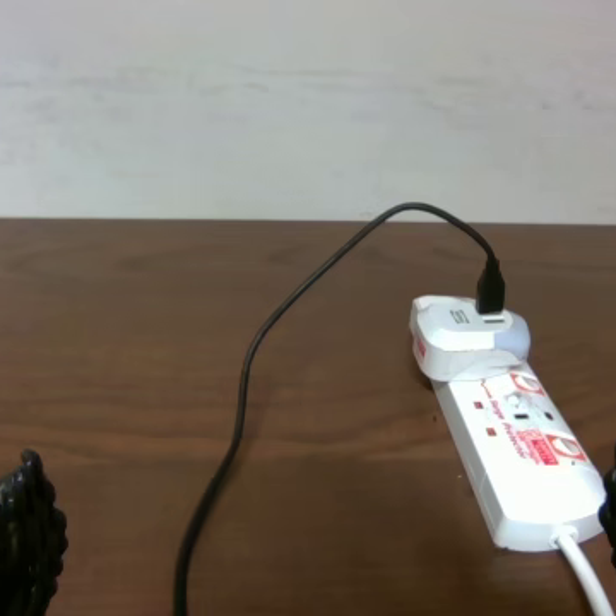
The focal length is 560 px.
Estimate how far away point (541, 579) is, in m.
0.261
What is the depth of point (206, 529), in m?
0.278
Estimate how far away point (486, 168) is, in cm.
60.1
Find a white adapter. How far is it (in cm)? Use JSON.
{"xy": [534, 476], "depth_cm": 28.1}
